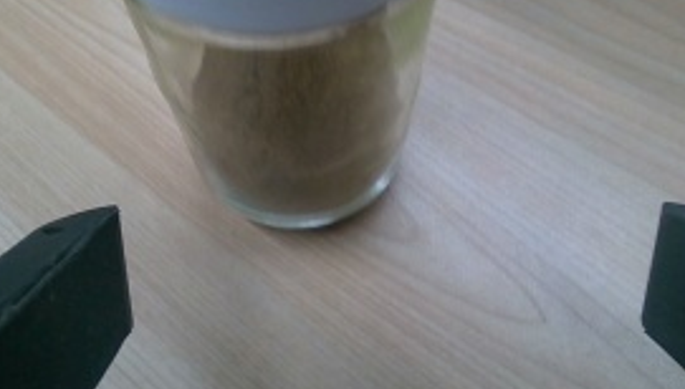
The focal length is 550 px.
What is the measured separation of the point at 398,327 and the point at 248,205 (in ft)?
0.168

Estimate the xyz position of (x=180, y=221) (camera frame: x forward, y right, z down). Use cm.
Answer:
(16.1, -4.8, 0.8)

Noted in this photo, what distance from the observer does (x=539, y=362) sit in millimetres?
145

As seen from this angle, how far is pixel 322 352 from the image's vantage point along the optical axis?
14.5 centimetres

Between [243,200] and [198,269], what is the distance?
0.029 m

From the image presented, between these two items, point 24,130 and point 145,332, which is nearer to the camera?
point 145,332

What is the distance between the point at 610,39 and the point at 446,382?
13.2cm

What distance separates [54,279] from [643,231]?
15.5 cm

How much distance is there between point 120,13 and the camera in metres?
0.195

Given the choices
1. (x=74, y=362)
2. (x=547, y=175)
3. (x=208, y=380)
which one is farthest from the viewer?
(x=547, y=175)

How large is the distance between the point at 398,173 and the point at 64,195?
10.1 centimetres

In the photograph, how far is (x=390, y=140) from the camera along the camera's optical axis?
13.1 cm

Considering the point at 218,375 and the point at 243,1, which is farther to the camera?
the point at 218,375

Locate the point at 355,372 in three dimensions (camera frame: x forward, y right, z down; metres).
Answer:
(0.143, 0.003, 0.046)

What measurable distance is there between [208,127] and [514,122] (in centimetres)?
10.3

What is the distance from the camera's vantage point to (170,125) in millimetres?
175

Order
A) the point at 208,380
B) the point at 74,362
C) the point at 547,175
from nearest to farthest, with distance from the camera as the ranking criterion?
the point at 74,362
the point at 208,380
the point at 547,175

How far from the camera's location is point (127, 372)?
142 millimetres

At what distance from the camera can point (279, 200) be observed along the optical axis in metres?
0.134

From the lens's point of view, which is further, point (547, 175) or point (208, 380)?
point (547, 175)

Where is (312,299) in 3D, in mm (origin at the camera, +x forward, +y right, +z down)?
(151, -8, 29)

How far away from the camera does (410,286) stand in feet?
0.503

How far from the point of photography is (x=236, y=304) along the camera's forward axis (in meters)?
0.151
